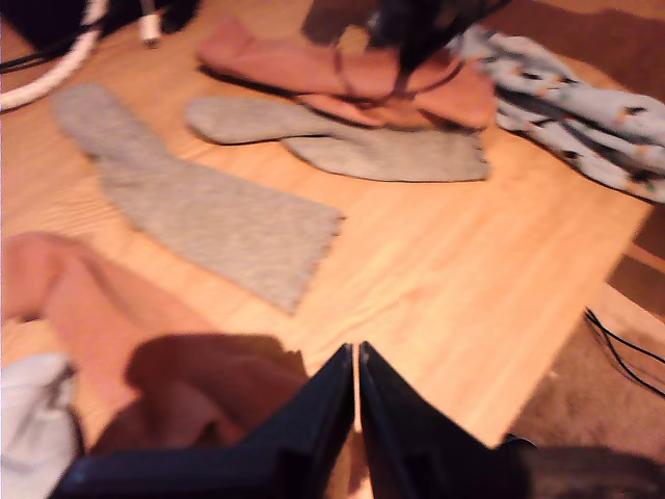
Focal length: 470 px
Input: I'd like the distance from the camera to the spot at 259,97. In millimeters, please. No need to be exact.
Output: 392 millimeters from the camera.
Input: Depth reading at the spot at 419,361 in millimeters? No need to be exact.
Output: 309 millimeters, roughly.
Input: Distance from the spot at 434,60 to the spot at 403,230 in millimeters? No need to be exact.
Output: Estimated: 144 millimeters.
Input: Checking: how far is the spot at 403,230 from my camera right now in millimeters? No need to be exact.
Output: Roughly 353 millimeters from the viewpoint.
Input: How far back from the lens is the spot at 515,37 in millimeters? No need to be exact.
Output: Somewhere near 396 millimeters.
